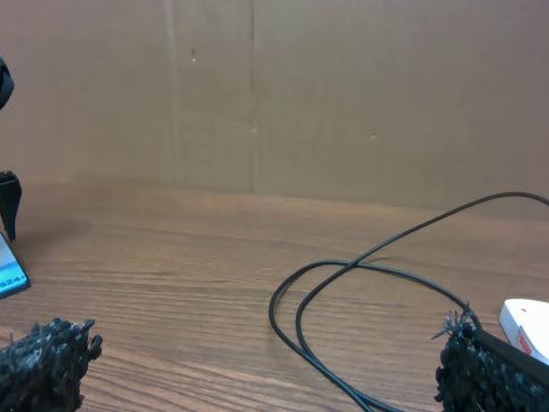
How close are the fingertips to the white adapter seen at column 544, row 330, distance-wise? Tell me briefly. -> The white adapter seen at column 544, row 330 lies roughly 0.297 metres from the fingertips.
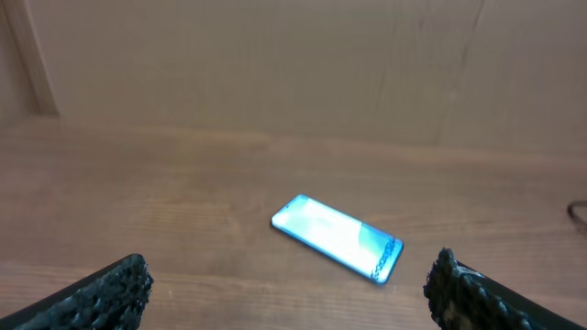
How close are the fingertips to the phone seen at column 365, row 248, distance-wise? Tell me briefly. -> The phone seen at column 365, row 248 lies roughly 0.284 metres from the fingertips.
